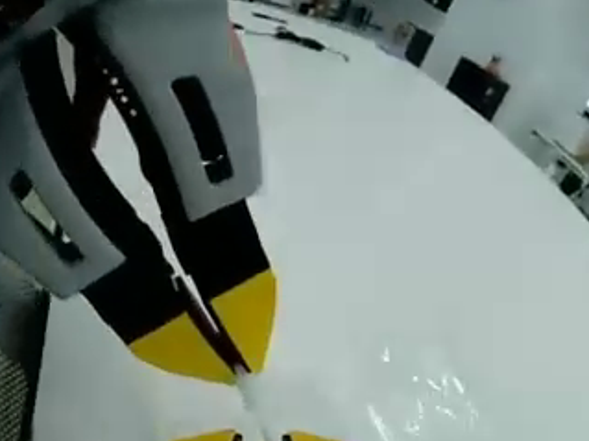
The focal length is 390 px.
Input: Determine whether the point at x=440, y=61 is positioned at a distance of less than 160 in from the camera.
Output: yes
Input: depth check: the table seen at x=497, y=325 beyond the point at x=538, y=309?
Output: no
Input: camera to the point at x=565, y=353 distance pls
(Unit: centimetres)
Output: 35.6 cm
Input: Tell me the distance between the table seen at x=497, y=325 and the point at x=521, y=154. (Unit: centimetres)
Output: 98.7 cm
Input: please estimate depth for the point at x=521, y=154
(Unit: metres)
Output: 1.103 m
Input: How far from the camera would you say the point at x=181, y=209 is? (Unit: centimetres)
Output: 9.9 cm
